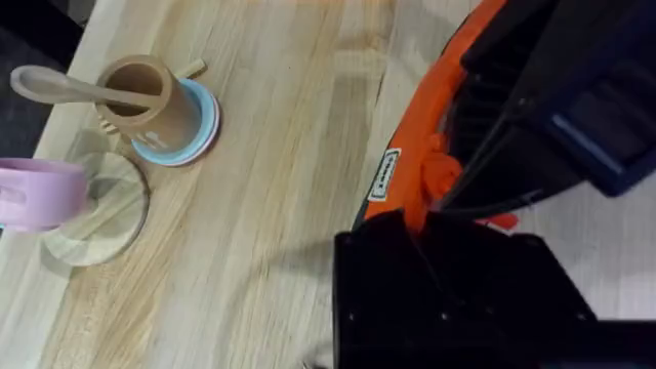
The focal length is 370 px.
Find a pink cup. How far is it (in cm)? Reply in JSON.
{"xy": [42, 183], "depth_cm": 21.7}
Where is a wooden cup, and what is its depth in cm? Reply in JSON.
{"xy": [162, 126], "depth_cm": 27.9}
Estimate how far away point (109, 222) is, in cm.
31.6
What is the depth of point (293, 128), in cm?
31.6
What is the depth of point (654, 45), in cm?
8.3
